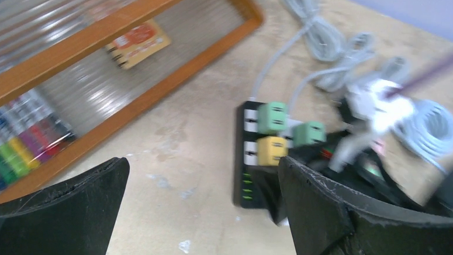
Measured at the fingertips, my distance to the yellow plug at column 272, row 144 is 20.1 cm.
